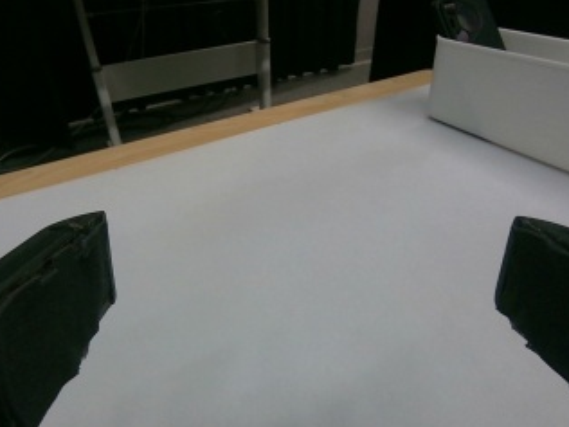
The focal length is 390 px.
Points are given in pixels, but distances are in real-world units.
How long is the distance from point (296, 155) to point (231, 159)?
6.9cm

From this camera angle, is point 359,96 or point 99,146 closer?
point 359,96

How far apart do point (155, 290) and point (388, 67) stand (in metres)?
1.543

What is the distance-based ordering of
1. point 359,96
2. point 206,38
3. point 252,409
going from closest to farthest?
1. point 252,409
2. point 359,96
3. point 206,38

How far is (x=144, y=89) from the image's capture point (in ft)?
5.473

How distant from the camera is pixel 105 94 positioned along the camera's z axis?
154.5 centimetres

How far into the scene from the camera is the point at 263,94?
1924 millimetres

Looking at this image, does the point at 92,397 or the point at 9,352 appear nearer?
the point at 9,352

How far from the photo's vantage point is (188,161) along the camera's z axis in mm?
407

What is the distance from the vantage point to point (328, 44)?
2.571 meters

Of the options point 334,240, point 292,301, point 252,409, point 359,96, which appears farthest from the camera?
point 359,96

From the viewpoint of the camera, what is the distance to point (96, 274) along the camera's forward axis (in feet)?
0.267

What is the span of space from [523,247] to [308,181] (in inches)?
11.73

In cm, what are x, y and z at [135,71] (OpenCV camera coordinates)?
(-62.0, -59.4, 160.5)

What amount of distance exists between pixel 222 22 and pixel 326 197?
186.8cm

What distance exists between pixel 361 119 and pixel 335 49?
7.729 ft

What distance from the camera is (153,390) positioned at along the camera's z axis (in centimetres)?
20.4

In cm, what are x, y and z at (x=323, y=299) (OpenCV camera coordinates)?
(2.5, 5.6, 25.7)

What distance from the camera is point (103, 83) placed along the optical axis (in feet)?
4.992

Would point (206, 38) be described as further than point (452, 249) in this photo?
Yes

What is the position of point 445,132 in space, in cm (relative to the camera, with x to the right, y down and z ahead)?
(18.7, -9.4, 46.3)

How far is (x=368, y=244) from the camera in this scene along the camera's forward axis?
302 millimetres

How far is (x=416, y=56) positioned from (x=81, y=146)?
150.0 cm
